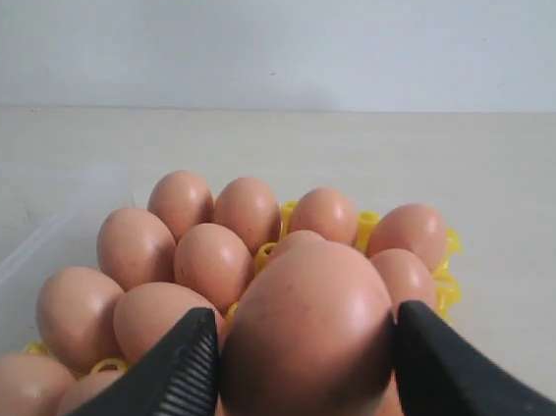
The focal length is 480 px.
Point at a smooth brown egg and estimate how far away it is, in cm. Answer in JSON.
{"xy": [415, 229], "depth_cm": 26.9}
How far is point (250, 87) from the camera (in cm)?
53.0
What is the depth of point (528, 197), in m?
0.398
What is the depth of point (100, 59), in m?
0.525
